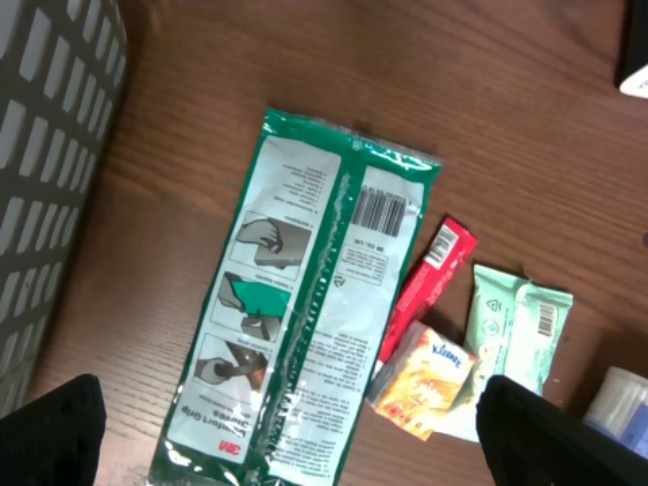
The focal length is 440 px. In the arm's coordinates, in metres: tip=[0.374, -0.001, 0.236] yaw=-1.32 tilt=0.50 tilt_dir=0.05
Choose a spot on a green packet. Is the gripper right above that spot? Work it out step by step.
Green packet: at (332, 203)
Spot straight below the gripper: (254, 299)
Error right in the image ≈ 0.056 m
Error up in the image ≈ 0.071 m
Image right, in the arm's axes = (cos(yaw), sin(yaw)) = (cos(-1.32), sin(-1.32)) = (0.248, -0.969)
Image up, in the arm's axes = (-sin(yaw), cos(yaw)) = (0.969, 0.248)
Move = error right × image right + error up × image up = 0.056 × (0.248, -0.969) + 0.071 × (0.969, 0.248) = (0.083, -0.037) m
Target = tip + move = (0.374, -0.001) + (0.083, -0.037) = (0.457, -0.038) m
Distance to move = √(0.083² + (-0.037)²) = 0.091 m
Lined up (within 0.02 m)? 0.091 ≥ 0.02, so no
